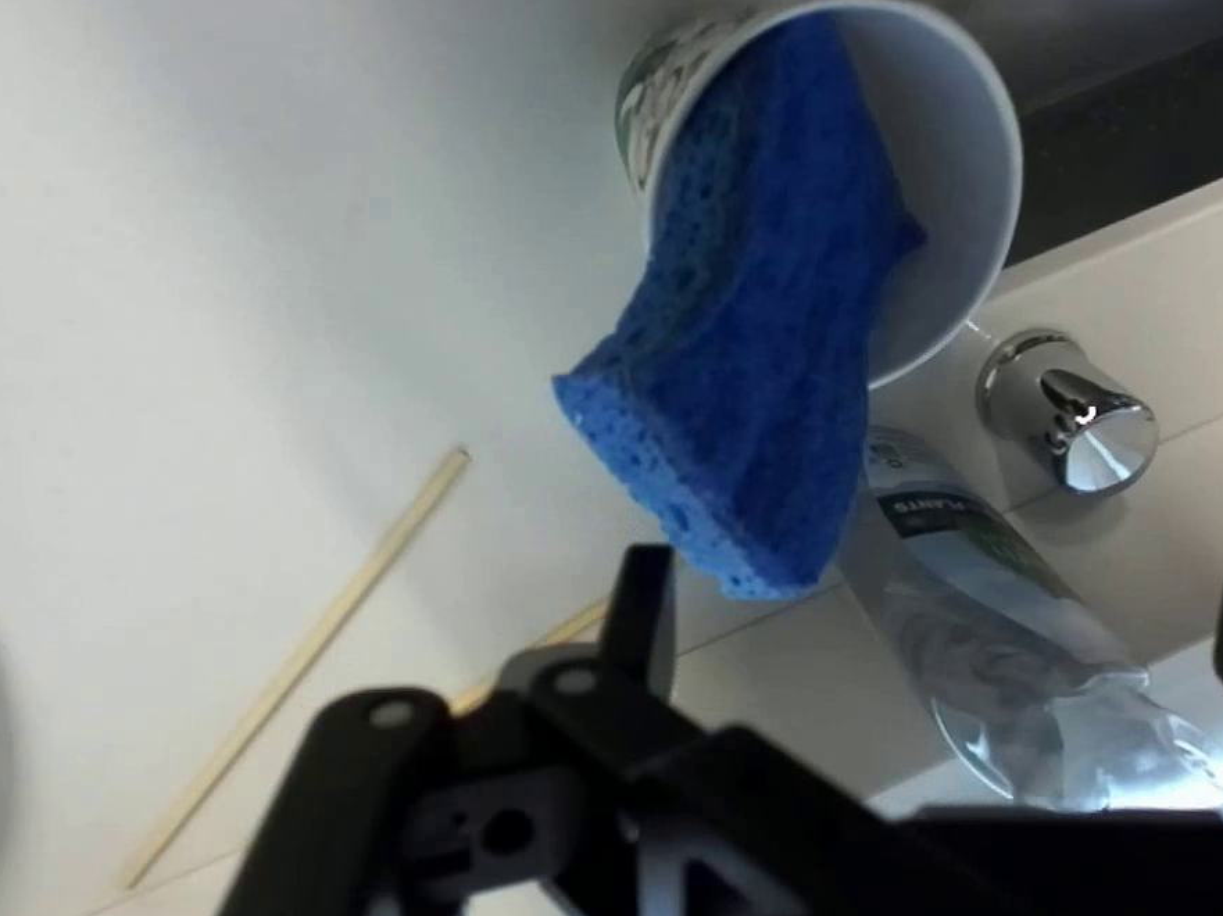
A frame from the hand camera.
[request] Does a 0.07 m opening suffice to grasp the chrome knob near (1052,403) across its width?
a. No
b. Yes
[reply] b.
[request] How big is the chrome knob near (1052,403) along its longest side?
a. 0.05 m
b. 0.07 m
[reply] b.
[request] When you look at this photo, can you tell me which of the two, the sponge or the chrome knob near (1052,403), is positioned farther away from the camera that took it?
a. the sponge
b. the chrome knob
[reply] b.
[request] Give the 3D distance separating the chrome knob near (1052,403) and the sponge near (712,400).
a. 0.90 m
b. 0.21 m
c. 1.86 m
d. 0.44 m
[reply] b.
